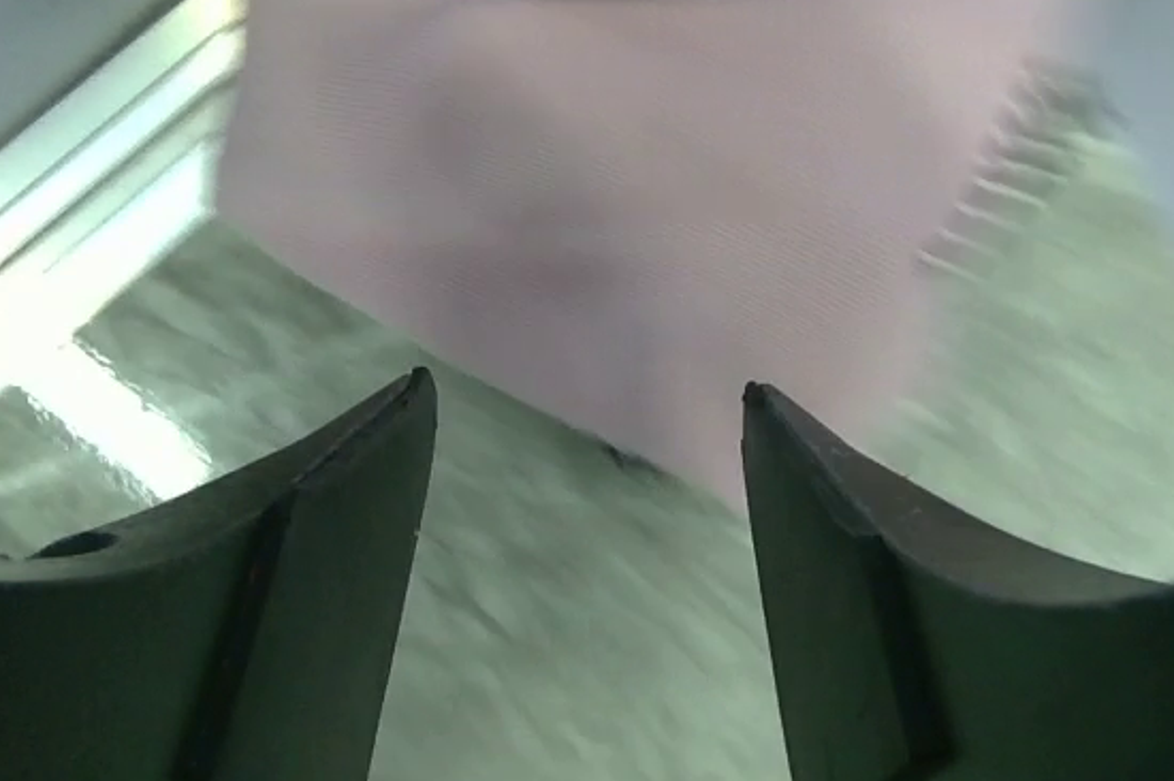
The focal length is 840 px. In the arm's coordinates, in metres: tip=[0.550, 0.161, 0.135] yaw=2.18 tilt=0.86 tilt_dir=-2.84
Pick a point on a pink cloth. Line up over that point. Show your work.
Pink cloth: at (630, 73)
Going straight down, the gripper lands at: (503, 342)
Offset right in the image ≈ 0.034 m
Offset up in the image ≈ 0.073 m
Image right, in the arm's axes = (cos(yaw), sin(yaw)) = (cos(2.18), sin(2.18)) = (-0.572, 0.820)
Image up, in the arm's axes = (-sin(yaw), cos(yaw)) = (-0.820, -0.572)
Move = offset right × image right + offset up × image up = 0.034 × (-0.572, 0.820) + 0.073 × (-0.820, -0.572) = (-0.079, -0.014) m
New position = tip + move = (0.550, 0.161) + (-0.079, -0.014) = (0.471, 0.147) m
Distance to move = √((-0.079)² + (-0.014)²) = 0.080 m
Lined up before the move (within 0.02 m)? 0.080 ≥ 0.02, so no
